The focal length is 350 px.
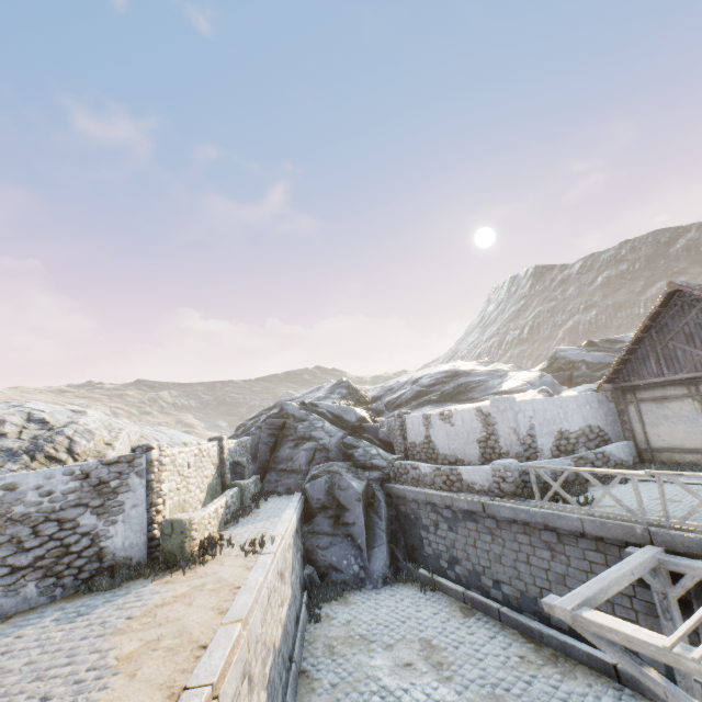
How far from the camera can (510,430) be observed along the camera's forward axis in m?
12.0

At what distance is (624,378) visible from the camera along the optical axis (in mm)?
12891

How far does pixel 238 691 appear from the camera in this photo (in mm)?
5199

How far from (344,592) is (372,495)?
3.92 metres

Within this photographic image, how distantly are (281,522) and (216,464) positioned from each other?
16.4 feet

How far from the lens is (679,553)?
7.14m

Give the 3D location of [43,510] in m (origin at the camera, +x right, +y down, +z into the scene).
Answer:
(-7.26, 3.77, 8.28)

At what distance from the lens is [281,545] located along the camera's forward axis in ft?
31.8

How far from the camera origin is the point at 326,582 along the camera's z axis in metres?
14.2

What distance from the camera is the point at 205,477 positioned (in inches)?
540

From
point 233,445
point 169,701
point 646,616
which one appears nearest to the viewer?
point 169,701

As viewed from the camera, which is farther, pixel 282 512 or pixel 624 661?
pixel 282 512

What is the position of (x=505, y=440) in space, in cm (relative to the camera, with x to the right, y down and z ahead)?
(532, 308, 1211)

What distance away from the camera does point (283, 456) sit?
1878cm

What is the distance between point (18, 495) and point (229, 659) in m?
6.77

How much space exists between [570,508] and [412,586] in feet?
23.9

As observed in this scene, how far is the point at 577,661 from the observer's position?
8438 mm

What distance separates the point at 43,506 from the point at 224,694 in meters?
6.84

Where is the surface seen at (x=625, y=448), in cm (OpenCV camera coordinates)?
(994, 351, 1270)

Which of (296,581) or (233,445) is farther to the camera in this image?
(233,445)

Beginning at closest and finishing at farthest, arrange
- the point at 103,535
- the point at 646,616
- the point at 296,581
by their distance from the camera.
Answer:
the point at 646,616
the point at 103,535
the point at 296,581

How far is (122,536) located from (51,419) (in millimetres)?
11582

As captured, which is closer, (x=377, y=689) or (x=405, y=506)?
(x=377, y=689)
